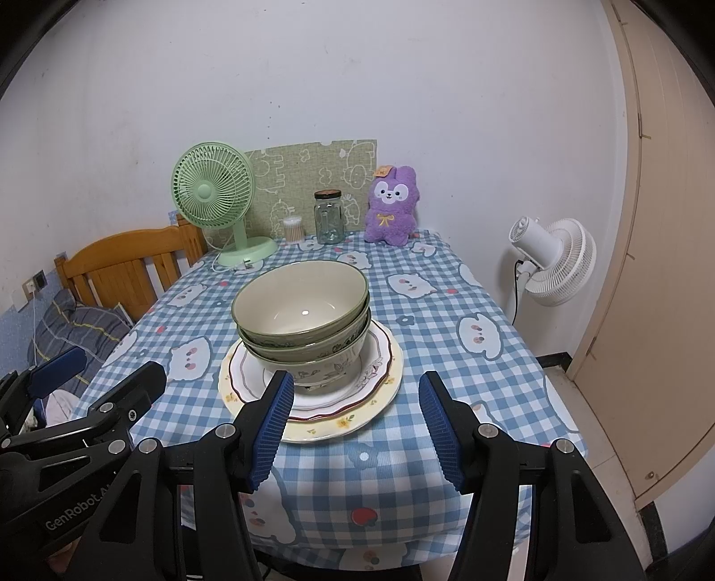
1. By what amount is the white floor fan @ [554, 259] deeper than the white red-edged plate @ [248, 376], in millimeters? Answer in a sentence.
My estimate is 356 millimetres.
2. If I'm looking through this camera, how far away is the surface at [517, 385], in millimeters? Tell me briefly.
285 millimetres from the camera.
3. Estimate the distance between the camera and the larger cream flowered plate @ [326, 427]. Report lengths in millimeters. Answer in a sentence.
It's about 219 millimetres away.
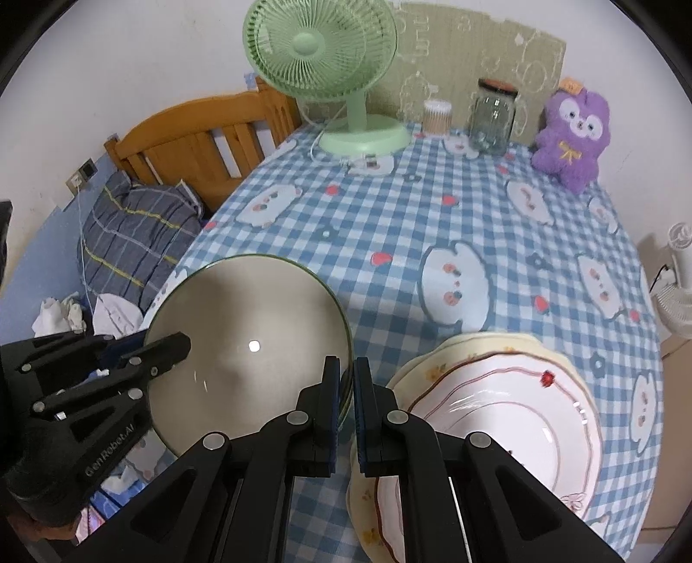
4. If I'm looking through this camera, how far away is the surface at [311, 195], in millimeters? Tell me briefly.
347 millimetres from the camera.
5. Estimate the distance between the camera and the bowl @ [251, 347]. Report lengths in millimeters. Answer in a sentence.
It's about 165 millimetres away.
